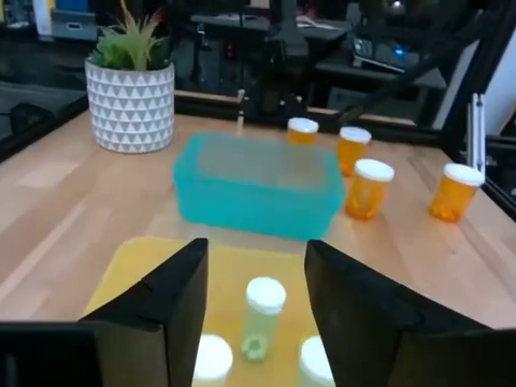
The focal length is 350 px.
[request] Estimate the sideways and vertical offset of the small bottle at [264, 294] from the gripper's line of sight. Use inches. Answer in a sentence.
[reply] In the plane normal to the approach direction, the tool must move to align with the small bottle at [264, 294] by 0.6 inches to the right and 3.4 inches down.
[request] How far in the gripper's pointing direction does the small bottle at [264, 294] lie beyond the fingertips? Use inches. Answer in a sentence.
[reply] The approach depth from the fingertips to the small bottle at [264, 294] is about 4.0 inches.
